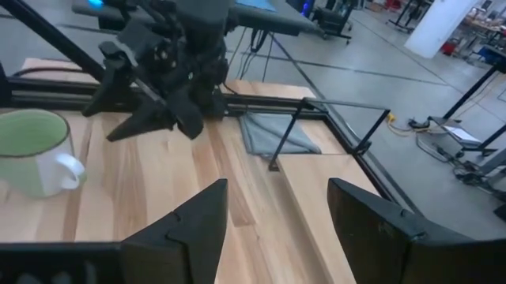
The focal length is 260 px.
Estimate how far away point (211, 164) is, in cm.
50.3
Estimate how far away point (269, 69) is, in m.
3.033
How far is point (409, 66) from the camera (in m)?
4.881
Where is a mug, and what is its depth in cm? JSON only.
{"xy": [41, 169], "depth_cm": 31.1}
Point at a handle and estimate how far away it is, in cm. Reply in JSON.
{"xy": [73, 181], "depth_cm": 34.4}
